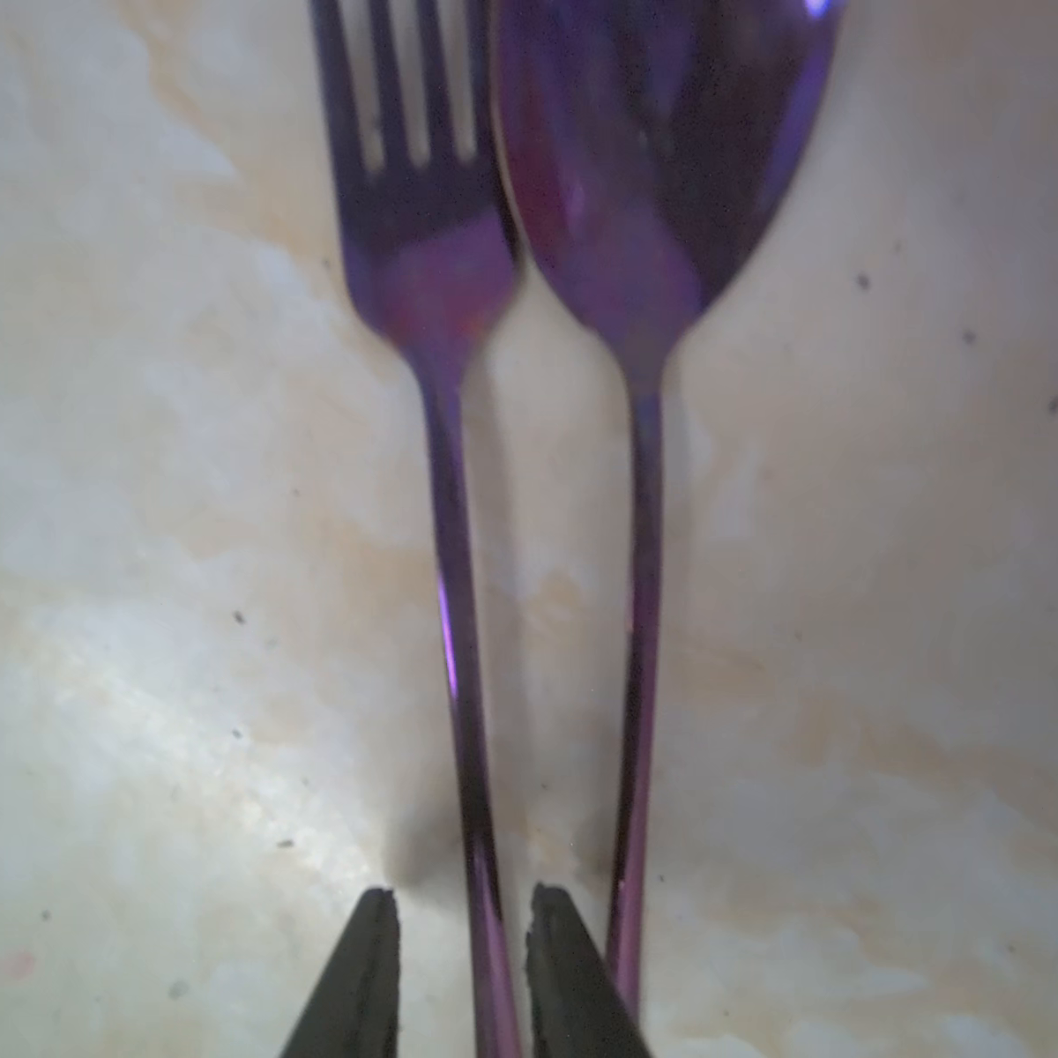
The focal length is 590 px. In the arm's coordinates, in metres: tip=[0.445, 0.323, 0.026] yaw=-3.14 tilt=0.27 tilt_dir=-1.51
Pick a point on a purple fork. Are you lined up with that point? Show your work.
Purple fork: at (443, 549)
Going straight down, the gripper lands at: (506, 866)
Offset right in the image: about -0.011 m
Offset up in the image: about 0.050 m
Image right, in the arm's axes = (cos(yaw), sin(yaw)) = (cos(-3.14), sin(-3.14)) = (-1.000, -0.002)
Image up, in the arm's axes = (-sin(yaw), cos(yaw)) = (0.002, -1.000)
Move = offset right * image right + offset up * image up = -0.011 * (-1.000, -0.002) + 0.050 * (0.002, -1.000) = (0.011, -0.050) m
Goal = tip + move = (0.445, 0.323) + (0.011, -0.050) = (0.456, 0.273) m
Distance to move = sqrt(0.011^2 + (-0.050)^2) = 0.051 m
Lined up (within 0.02 m)? 0.051 >= 0.02, so no
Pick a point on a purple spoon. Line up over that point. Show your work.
Purple spoon: at (646, 182)
Going straight down, the gripper lands at: (506, 866)
Offset right in the image: about 0.016 m
Offset up in the image: about 0.097 m
Image right, in the arm's axes = (cos(yaw), sin(yaw)) = (cos(-3.14), sin(-3.14)) = (-1.000, -0.002)
Image up, in the arm's axes = (-sin(yaw), cos(yaw)) = (0.002, -1.000)
Move = offset right * image right + offset up * image up = 0.016 * (-1.000, -0.002) + 0.097 * (0.002, -1.000) = (-0.016, -0.097) m
Goal = tip + move = (0.445, 0.323) + (-0.016, -0.097) = (0.429, 0.226) m
Distance to move = sqrt((-0.016)^2 + (-0.097)^2) = 0.098 m
Lined up to begin with (within 0.02 m)? 0.098 >= 0.02, so no
